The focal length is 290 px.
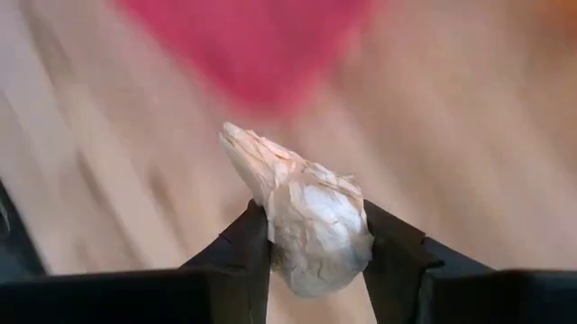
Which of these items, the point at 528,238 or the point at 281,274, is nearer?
the point at 281,274

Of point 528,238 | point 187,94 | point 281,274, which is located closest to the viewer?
point 281,274

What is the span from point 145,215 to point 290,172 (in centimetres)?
22.6

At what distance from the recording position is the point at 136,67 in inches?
10.56

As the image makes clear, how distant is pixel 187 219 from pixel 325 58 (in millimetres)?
182

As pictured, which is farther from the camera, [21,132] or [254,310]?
[21,132]

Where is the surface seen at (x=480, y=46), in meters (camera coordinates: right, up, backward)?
(0.139, 0.087, -0.216)

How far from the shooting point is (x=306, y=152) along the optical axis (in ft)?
0.78

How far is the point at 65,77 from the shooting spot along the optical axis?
283 millimetres

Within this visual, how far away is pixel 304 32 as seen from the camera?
0.24 m

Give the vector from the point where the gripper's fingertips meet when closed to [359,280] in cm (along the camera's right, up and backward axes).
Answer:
(4.1, -7.6, -12.4)

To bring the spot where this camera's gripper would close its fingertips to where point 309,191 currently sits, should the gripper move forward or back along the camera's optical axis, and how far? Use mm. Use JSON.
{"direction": "back", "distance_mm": 23}

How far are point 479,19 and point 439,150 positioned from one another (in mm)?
102

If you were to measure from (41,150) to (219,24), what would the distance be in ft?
0.71

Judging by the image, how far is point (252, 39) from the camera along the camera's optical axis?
248 millimetres

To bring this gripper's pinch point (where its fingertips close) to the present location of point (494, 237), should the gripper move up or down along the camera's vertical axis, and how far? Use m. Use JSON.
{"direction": "down", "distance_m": 0.037}

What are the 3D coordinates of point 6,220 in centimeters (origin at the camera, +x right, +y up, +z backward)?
(-28.9, -5.8, -29.1)

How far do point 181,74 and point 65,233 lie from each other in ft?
0.64

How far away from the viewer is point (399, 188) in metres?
0.23

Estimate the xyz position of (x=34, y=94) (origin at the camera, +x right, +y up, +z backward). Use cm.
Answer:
(-26.0, 6.7, -28.9)

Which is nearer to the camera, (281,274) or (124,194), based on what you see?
(281,274)

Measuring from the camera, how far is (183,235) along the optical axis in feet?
0.86

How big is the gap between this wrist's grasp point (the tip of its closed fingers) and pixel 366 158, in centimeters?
13.2

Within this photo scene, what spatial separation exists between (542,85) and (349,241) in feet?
0.72

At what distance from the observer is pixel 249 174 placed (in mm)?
96

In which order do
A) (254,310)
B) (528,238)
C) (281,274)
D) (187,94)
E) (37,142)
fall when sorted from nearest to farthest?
(254,310) < (281,274) < (528,238) < (187,94) < (37,142)

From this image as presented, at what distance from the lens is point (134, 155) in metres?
0.27
